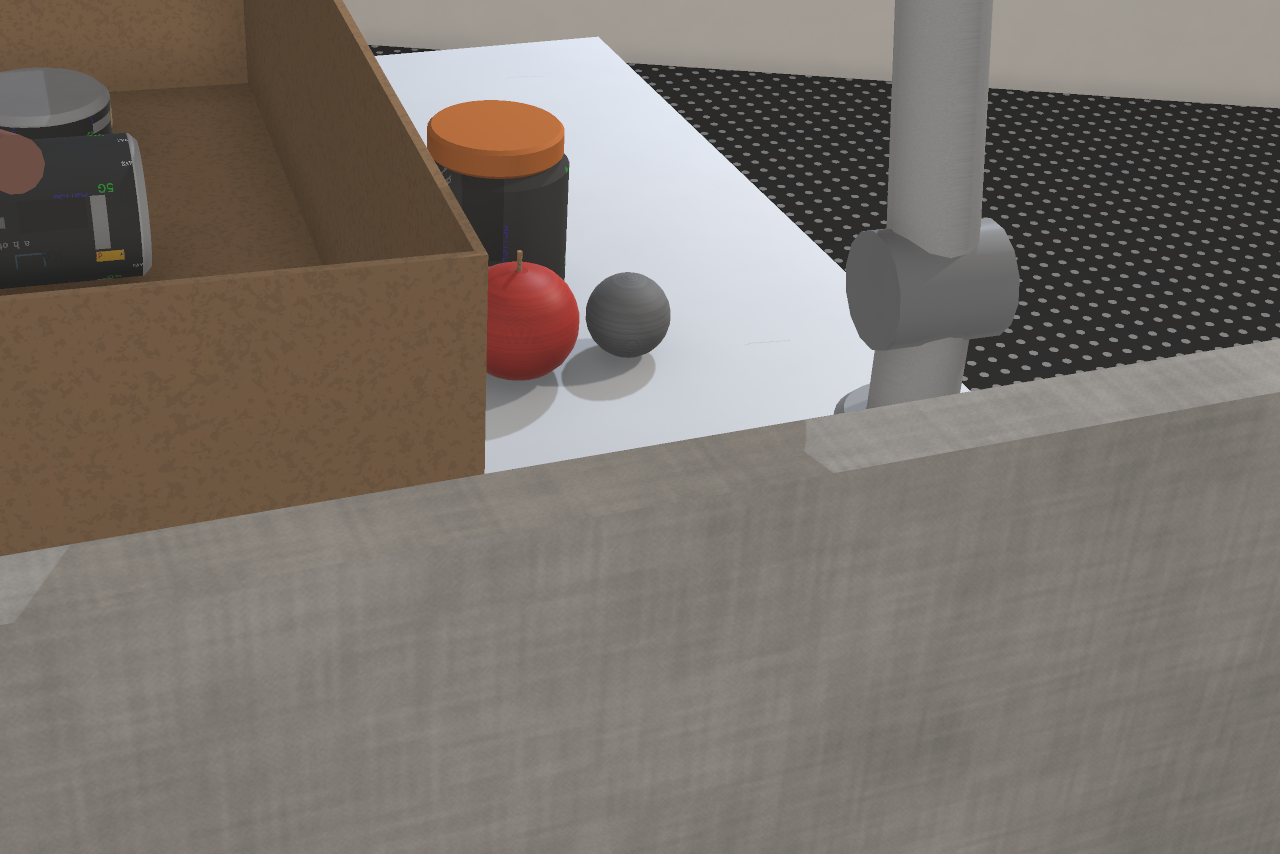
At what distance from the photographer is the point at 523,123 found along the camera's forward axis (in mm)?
953

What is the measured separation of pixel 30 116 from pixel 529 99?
323 mm

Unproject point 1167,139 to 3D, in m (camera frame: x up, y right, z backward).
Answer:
(0.556, 1.019, -3.632)

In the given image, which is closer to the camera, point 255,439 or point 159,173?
point 255,439

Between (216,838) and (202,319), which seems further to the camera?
(202,319)

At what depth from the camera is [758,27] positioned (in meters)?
3.765

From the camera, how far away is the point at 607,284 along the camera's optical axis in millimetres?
932

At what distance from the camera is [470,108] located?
3.169ft

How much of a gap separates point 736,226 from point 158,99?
387 mm

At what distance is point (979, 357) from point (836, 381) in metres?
1.950

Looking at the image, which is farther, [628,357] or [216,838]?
[628,357]

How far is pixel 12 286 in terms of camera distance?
0.955 metres

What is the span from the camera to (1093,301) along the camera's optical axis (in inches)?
119.17

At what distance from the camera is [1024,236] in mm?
3221

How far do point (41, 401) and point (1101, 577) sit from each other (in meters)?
0.379

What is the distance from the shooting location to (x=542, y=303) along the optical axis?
0.894 metres

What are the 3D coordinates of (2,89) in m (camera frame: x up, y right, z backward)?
(0.198, -0.374, -1.103)

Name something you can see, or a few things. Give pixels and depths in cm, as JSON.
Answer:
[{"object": "ball", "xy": [628, 314], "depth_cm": 92.3}]
